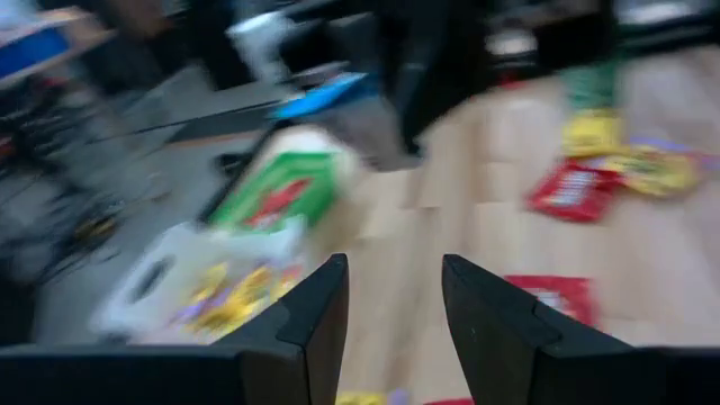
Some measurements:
Looking at the yellow packet at pixel (x=591, y=135), you'd find the gripper off to the left in this shot.
Increasing the gripper's distance from the red packet at pixel (x=574, y=195) requires a lateral move to the left.
